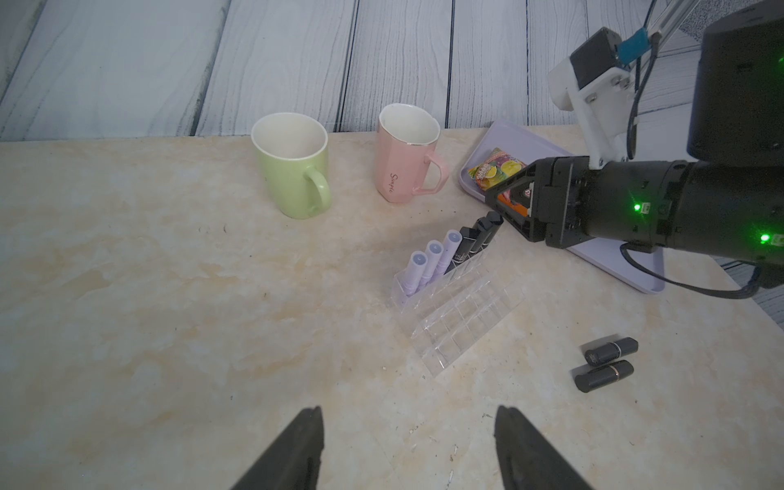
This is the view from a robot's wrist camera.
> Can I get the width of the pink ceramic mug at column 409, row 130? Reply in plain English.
Side to side, the width of the pink ceramic mug at column 409, row 130 is about 7.8 cm.
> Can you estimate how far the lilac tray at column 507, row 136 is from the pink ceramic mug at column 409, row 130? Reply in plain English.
The 3D distance between the pink ceramic mug at column 409, row 130 and the lilac tray at column 507, row 136 comes to 30.3 cm.
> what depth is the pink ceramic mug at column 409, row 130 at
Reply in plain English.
Looking through the camera, the pink ceramic mug at column 409, row 130 is about 38.3 cm away.
